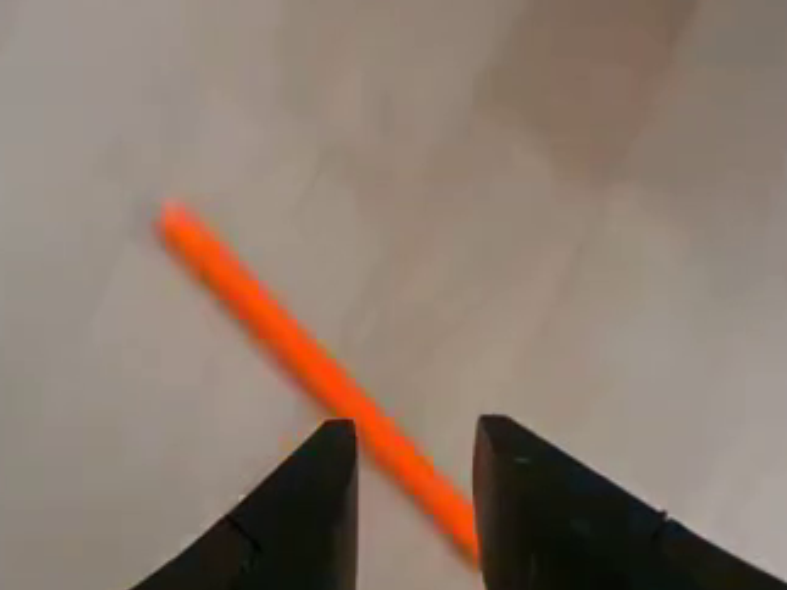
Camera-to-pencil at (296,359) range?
17.5 cm
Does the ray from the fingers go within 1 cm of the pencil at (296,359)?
nope
